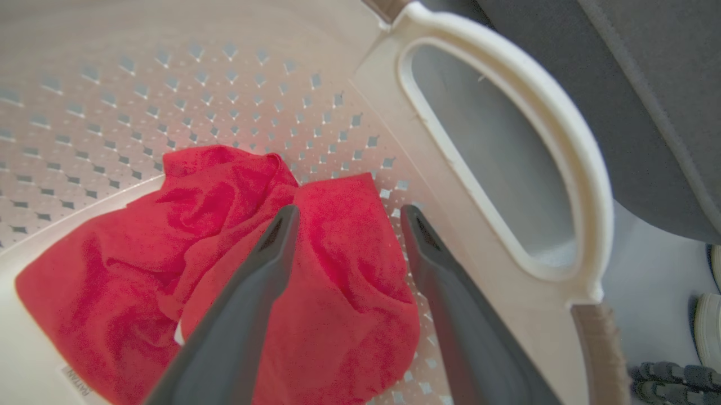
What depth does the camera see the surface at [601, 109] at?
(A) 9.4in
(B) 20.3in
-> A
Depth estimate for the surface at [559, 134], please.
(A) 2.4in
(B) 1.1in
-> A
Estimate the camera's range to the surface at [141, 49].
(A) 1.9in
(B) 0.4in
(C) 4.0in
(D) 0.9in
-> C
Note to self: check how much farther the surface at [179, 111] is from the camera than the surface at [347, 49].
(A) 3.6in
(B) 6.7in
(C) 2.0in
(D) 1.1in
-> C
